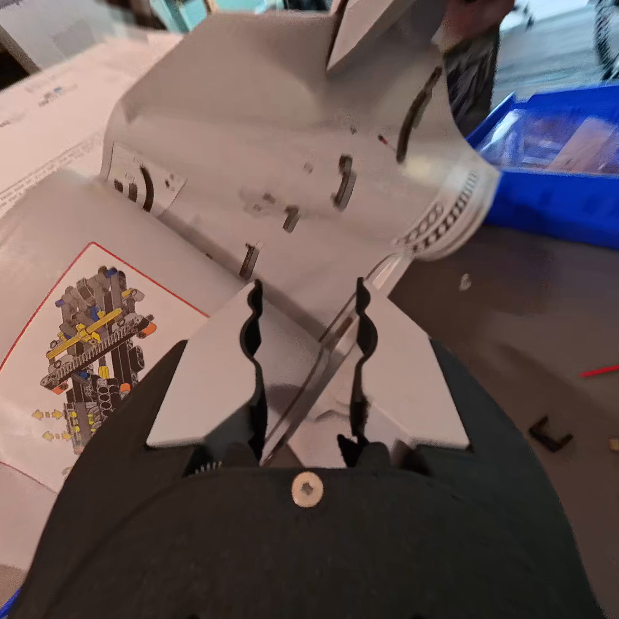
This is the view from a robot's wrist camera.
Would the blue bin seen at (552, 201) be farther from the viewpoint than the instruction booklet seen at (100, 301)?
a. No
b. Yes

b. Yes

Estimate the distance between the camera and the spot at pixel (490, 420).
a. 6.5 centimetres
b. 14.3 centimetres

a. 6.5 centimetres

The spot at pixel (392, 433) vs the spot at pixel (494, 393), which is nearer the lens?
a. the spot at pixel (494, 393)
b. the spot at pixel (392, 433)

b. the spot at pixel (392, 433)

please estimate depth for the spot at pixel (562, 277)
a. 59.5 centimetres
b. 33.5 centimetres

b. 33.5 centimetres

